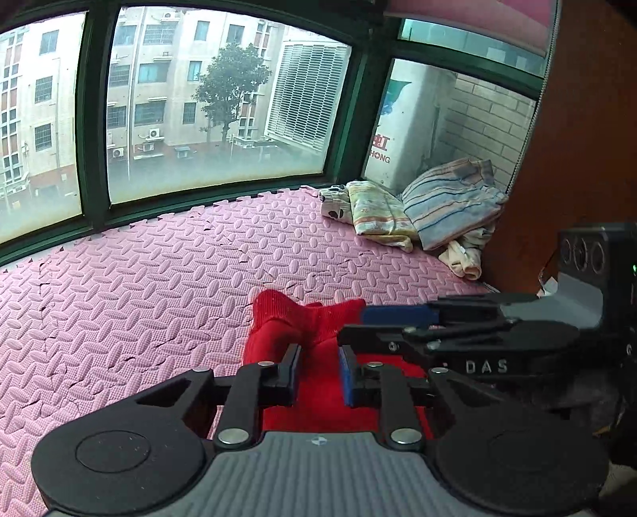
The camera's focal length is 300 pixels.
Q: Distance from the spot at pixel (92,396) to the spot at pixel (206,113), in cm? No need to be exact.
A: 51 centimetres
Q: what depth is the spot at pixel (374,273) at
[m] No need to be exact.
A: 0.45 metres
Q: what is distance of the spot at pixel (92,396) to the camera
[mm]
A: 195 millimetres
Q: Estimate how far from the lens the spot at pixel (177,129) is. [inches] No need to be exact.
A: 18 inches
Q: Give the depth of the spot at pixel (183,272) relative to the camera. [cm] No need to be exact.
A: 36 centimetres
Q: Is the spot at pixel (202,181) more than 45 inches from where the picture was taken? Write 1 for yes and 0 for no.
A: 0
